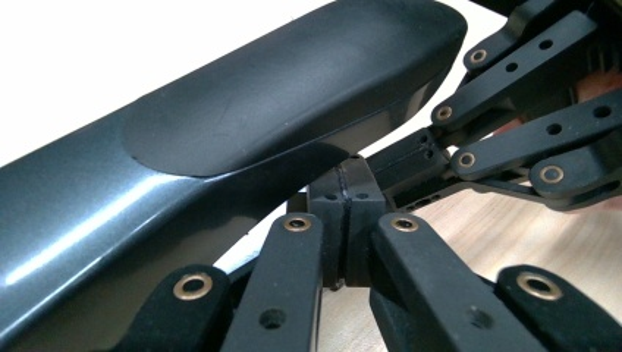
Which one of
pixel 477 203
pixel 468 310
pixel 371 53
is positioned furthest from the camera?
pixel 477 203

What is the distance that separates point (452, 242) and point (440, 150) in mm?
62

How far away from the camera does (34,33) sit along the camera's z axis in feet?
0.762

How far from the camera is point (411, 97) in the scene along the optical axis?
8.1cm

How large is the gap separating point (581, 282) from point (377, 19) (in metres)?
0.151

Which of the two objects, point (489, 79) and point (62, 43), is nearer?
point (489, 79)

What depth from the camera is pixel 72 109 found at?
186 millimetres

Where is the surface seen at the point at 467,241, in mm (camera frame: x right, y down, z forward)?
(75, 31, 151)

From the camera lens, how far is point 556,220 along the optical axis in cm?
16.4

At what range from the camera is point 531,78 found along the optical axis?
3.65 inches

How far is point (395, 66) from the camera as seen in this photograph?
0.240ft

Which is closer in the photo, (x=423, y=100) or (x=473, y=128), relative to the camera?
(x=423, y=100)

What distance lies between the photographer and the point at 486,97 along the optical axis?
0.322 ft

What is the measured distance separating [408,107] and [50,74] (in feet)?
0.769

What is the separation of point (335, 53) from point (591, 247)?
16.8 centimetres

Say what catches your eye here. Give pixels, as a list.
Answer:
- case (222, 123)

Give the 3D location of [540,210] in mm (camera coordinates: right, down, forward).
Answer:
(122, 18, 168)

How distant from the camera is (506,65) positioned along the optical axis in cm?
9.7
